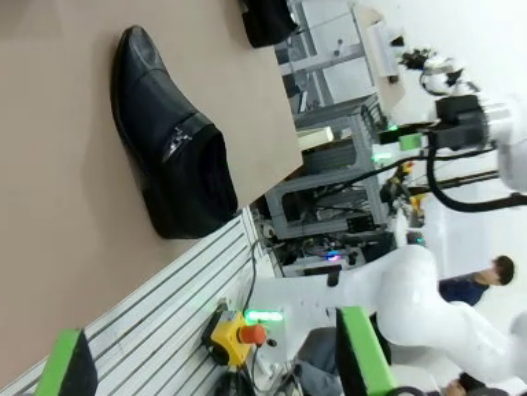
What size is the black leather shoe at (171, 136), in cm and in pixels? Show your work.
Physical span ≈ 26.6 cm
Edges: (130, 27), (207, 232)
Apparent span = √((207 - 130)² + (232 - 27)²) = 219 px
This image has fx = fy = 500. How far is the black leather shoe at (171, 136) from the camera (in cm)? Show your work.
Depth = focal length × physical span / apparent span = 500 × 26.6 / 219 = 60.7 cm
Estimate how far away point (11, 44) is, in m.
0.460
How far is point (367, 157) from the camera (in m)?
2.439
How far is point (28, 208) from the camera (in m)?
0.451
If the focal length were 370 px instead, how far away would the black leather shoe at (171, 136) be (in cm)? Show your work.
Depth = focal length × physical span / apparent span = 370 × 26.6 / 219 = 44.9 cm
